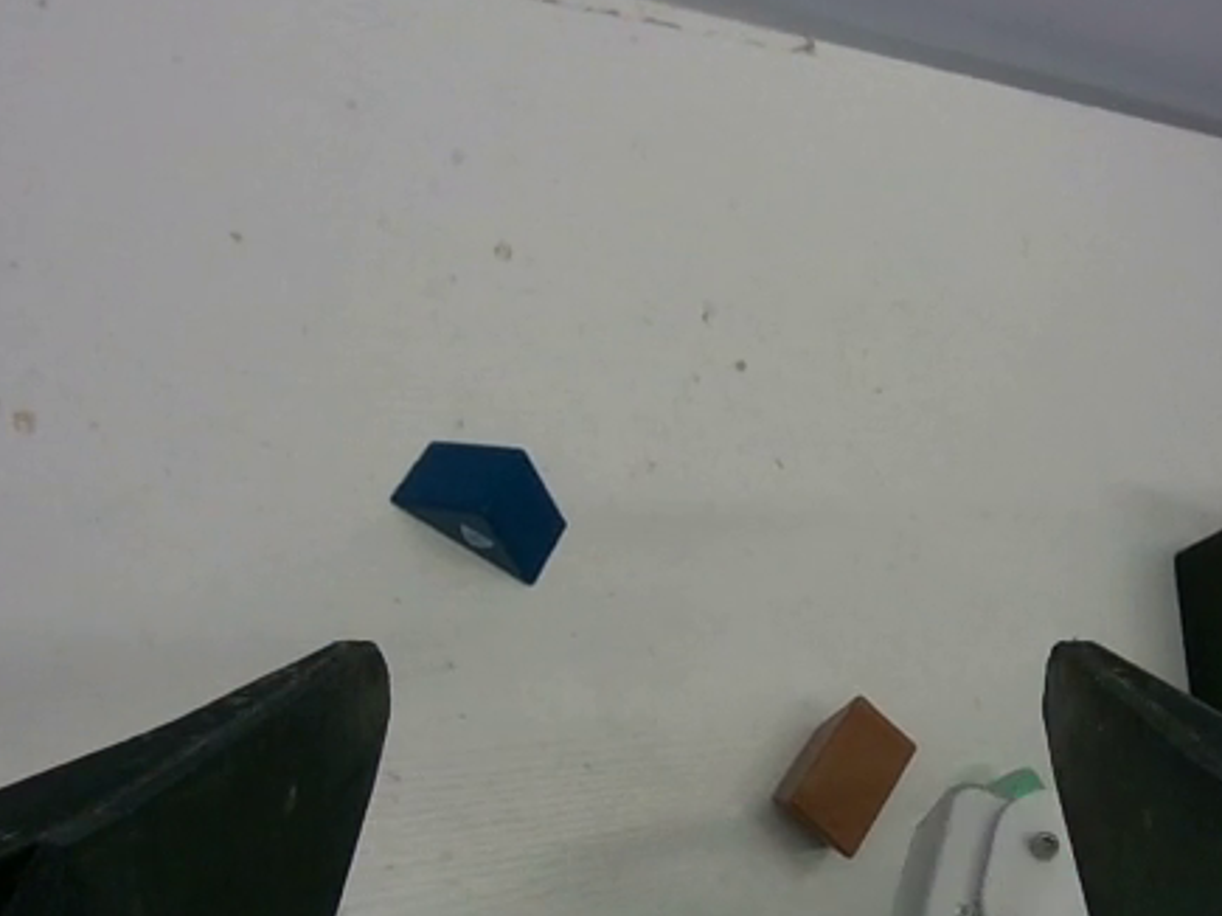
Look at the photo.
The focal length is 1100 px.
Pick up or down. In the frame, which way is the brown-orange block at x=849, y=765 from the blue block at x=476, y=493?
(A) down
(B) up
(A) down
Hey, can you tell me if the blue block at x=476, y=493 is narrower than 20 mm?
(A) Yes
(B) No
(B) No
Is the brown-orange block at x=849, y=765 skinnier than 70 mm?
(A) No
(B) Yes
(B) Yes
In the photo, does the blue block at x=476, y=493 lie right or left of the brown-orange block at x=849, y=765?
(A) right
(B) left
(B) left
